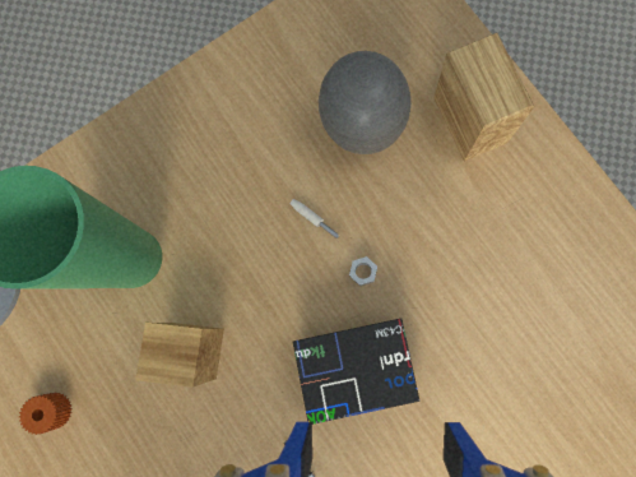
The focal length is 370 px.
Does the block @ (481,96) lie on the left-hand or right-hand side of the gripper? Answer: right
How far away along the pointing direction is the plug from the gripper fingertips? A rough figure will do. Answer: about 15 centimetres
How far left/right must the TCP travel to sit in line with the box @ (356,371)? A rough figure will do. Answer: left 1 centimetre
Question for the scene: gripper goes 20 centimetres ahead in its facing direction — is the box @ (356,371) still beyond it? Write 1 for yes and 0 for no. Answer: 0
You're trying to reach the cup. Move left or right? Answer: left
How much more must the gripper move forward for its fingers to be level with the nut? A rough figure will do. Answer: about 14 centimetres
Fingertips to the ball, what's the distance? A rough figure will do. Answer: about 20 centimetres
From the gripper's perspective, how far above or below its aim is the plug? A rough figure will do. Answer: up 10 centimetres
